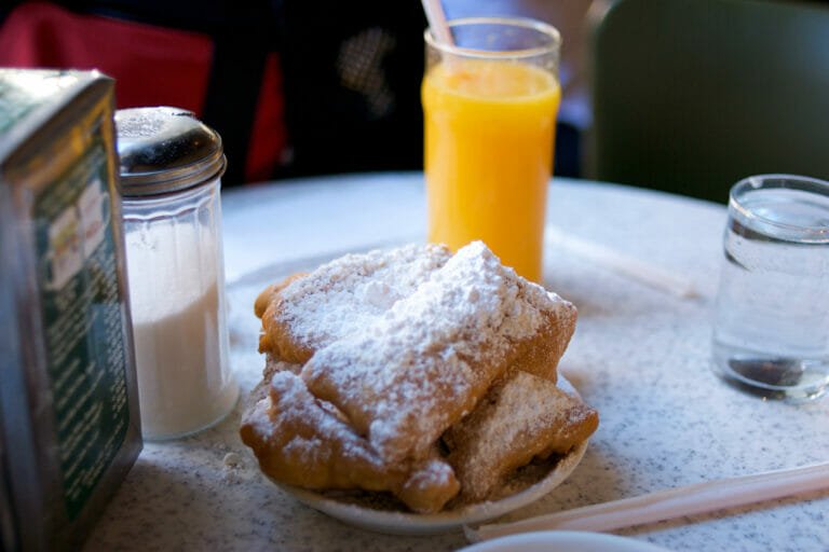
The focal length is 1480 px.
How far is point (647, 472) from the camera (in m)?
0.707
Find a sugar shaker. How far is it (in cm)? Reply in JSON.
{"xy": [174, 268], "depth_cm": 69.6}
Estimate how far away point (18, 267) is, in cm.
55.2
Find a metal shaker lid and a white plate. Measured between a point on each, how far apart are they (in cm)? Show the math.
Metal shaker lid: at (165, 150), depth ≈ 65.9 cm
White plate: at (446, 516), depth ≈ 63.2 cm
Offset in the image plane ≈ 20.2 cm
Depth offset = 65.9 − 63.2 = 2.7 cm
Straight-line distance = √(offset in the image plane² + depth offset²) = √(20.2² + 2.7²) = 20.4 cm
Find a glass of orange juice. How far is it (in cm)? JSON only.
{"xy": [490, 136], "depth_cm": 84.8}
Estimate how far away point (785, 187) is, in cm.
77.9
